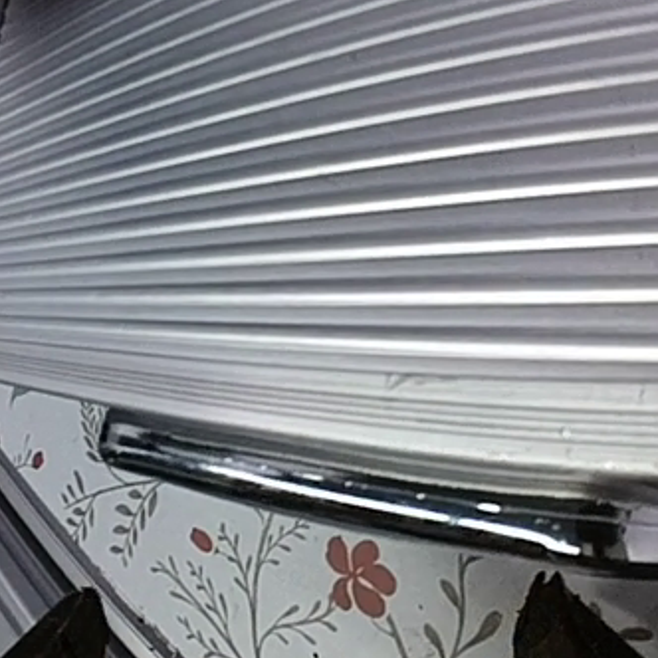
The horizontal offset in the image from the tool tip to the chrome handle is 31 millimeters to the right.
